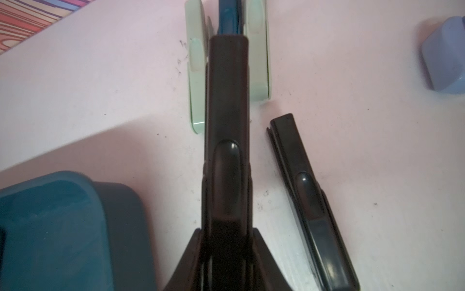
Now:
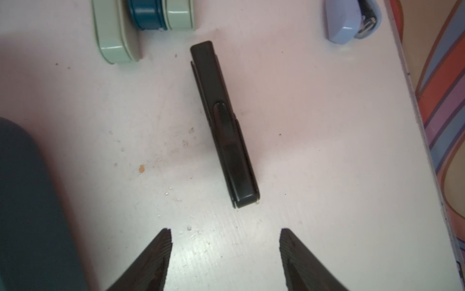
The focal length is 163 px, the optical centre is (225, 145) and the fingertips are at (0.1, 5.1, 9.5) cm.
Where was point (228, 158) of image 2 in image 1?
[316, 238]
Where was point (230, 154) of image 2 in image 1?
[319, 235]
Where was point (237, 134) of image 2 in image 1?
[326, 211]
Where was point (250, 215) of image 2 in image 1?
out of view
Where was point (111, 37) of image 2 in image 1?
[201, 115]
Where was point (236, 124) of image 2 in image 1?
[322, 197]
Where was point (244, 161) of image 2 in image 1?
[337, 245]
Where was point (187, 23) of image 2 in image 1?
[265, 96]
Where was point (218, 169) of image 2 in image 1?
[296, 240]
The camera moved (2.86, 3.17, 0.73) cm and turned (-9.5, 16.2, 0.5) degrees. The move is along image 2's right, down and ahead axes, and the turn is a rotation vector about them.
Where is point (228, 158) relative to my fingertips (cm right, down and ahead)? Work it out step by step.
Match in image 1: (316, 238)
Lens distortion: small, but non-square pixels can throw off triangulation
Depth by eye ≈ 14.1 cm
Right of the camera = (x - centre x) × depth / focal length = (228 - 225) × 14.1 / 163 = 0.3 cm
Down from the camera = (y - centre y) × depth / focal length = (158 - 145) × 14.1 / 163 = 1.1 cm
Offset = (right, down, depth) - fingertips = (0.3, 1.1, 14.1) - (0.1, 5.1, 9.5) = (0.2, -4.0, 4.6) cm
Is that point where the fingertips would close? no
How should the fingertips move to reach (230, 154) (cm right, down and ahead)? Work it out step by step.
Match in image 1: (319, 235)
Lens distortion: small, but non-square pixels can throw off triangulation
Depth by eye ≈ 14.1 cm
Right of the camera = (x - centre x) × depth / focal length = (230 - 225) × 14.1 / 163 = 0.4 cm
Down from the camera = (y - centre y) × depth / focal length = (154 - 145) × 14.1 / 163 = 0.8 cm
Offset = (right, down, depth) - fingertips = (0.4, 0.8, 14.1) - (0.1, 5.1, 9.5) = (0.3, -4.3, 4.6) cm
Is that point where the fingertips would close? no
